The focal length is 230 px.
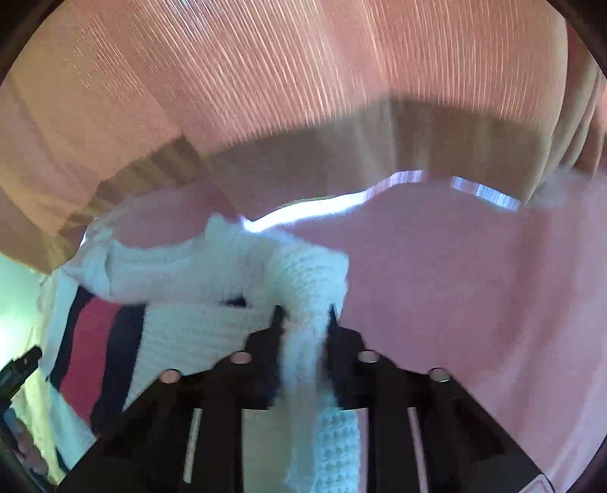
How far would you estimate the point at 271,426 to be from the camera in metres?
0.09

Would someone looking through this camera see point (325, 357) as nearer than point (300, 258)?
Yes

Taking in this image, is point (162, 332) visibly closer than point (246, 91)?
No

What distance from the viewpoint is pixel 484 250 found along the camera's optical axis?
0.383ft

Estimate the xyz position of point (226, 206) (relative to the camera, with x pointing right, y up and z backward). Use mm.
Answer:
(-69, 41, -202)

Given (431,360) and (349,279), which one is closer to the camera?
(431,360)

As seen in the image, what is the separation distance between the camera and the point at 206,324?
0.14m

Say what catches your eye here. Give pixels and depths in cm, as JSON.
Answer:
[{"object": "pink bedspread", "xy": [474, 284], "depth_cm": 10.9}, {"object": "sweater", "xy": [182, 334], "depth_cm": 14.1}]

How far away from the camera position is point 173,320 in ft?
0.49

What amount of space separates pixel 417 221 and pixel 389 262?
0.04m

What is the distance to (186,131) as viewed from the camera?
0.12m

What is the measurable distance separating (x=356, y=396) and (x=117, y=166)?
1.040 ft

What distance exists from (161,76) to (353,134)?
0.12 metres

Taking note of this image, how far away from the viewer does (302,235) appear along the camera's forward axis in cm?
16.4

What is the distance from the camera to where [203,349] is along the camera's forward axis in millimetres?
131

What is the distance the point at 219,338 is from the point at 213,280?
45 mm

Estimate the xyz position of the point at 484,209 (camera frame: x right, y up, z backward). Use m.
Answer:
(0.136, 0.031, -0.131)

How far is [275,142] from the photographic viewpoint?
4.94 inches
